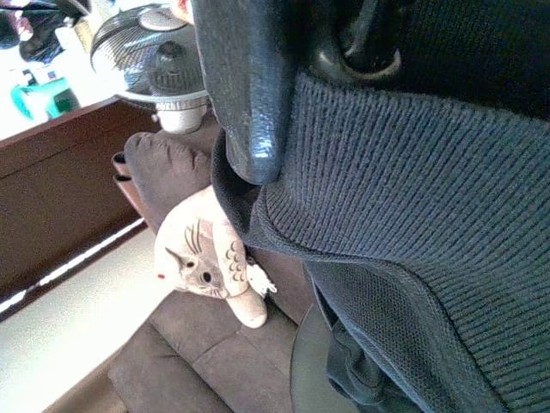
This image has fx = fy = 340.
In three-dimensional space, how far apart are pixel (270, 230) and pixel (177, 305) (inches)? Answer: Around 40.1in.
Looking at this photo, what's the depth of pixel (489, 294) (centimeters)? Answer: Around 7.1cm.
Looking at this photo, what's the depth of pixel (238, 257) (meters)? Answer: Around 0.828m.
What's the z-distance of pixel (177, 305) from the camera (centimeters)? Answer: Around 101.6cm.
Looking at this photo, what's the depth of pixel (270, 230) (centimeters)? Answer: Around 8.0cm.
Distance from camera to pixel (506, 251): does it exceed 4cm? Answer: Yes.
